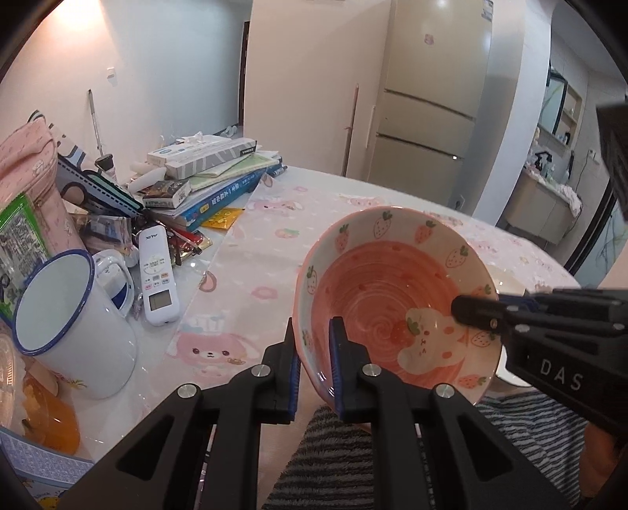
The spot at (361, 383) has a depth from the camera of 7 centimetres.
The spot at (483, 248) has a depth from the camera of 38 centimetres.
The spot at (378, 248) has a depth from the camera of 15 centimetres.
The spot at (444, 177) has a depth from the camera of 113 centimetres.
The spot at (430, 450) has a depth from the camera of 5 centimetres.
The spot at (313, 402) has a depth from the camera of 17 centimetres.
